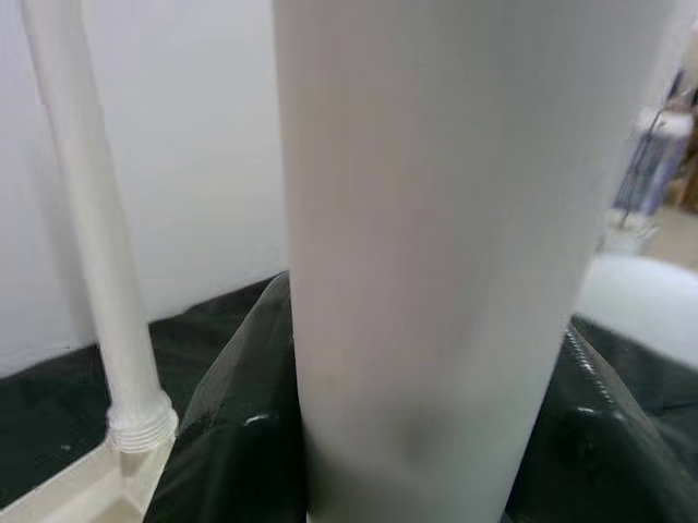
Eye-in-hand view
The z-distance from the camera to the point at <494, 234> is 5.6 centimetres.
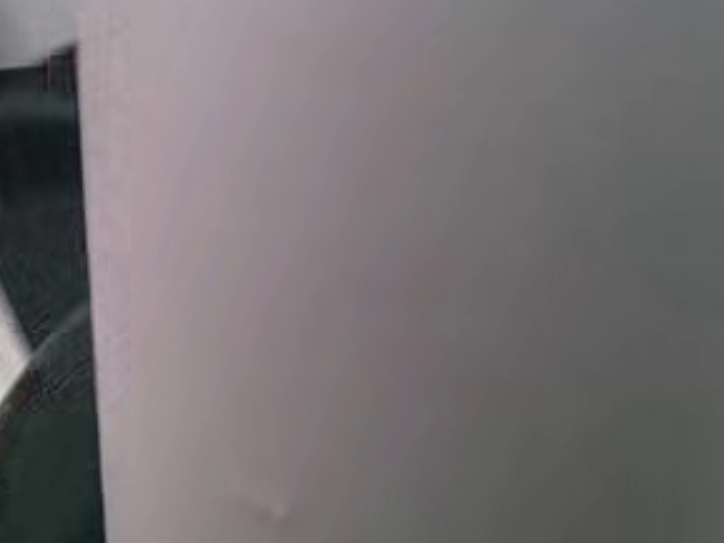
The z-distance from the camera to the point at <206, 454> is 5.4 centimetres.
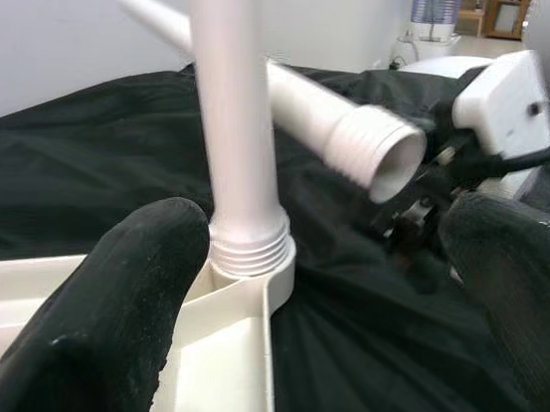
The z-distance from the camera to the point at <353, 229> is 33.0 centimetres.
